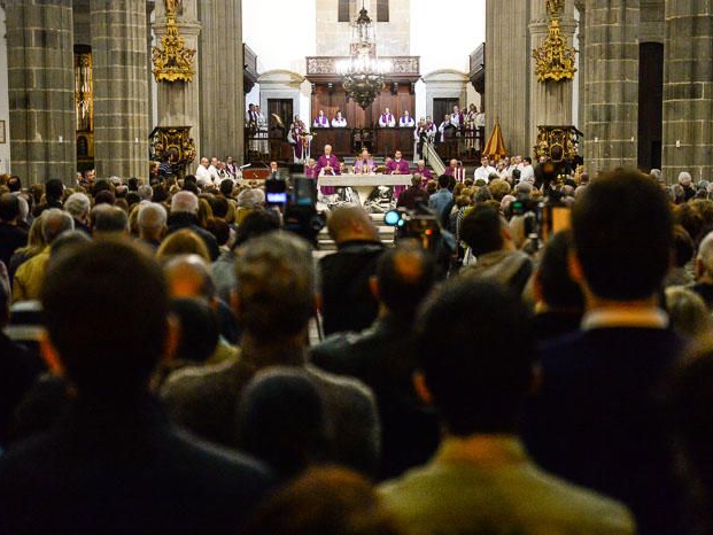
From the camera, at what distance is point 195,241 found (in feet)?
19.5

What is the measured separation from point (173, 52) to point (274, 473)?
27.4 m

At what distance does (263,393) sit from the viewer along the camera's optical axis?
2637 mm

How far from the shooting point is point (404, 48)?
51265 millimetres

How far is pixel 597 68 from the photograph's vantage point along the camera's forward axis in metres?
22.8

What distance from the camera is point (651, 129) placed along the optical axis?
33706 millimetres

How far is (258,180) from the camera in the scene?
3145cm

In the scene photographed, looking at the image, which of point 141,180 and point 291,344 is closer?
point 291,344

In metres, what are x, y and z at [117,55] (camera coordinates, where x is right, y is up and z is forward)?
(-4.44, 3.94, 24.33)

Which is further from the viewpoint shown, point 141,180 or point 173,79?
point 173,79

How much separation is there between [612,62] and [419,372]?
67.9 feet

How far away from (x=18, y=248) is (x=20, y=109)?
10392 millimetres

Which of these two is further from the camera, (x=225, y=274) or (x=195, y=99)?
(x=195, y=99)

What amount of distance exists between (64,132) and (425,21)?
3284cm

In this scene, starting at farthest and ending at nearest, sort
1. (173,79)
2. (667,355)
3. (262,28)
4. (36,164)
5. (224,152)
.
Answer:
(262,28) → (224,152) → (173,79) → (36,164) → (667,355)

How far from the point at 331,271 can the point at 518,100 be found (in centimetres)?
2964

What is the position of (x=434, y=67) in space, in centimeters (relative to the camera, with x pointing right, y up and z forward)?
(302, 776, 5053)

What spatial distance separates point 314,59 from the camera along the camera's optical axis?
50.5 m

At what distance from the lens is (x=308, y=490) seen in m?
1.85

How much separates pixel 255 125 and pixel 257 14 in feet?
37.0

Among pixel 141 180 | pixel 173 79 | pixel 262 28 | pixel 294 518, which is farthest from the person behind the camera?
pixel 262 28

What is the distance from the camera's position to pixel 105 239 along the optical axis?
2685 mm

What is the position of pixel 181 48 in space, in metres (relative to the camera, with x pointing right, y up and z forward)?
(-3.89, 4.88, 29.17)
